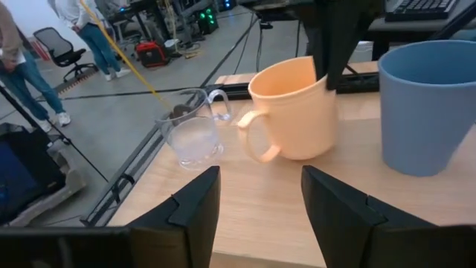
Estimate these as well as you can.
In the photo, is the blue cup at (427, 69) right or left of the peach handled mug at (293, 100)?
right

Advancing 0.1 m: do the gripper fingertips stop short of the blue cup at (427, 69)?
yes

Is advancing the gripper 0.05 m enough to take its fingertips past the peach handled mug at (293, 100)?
no

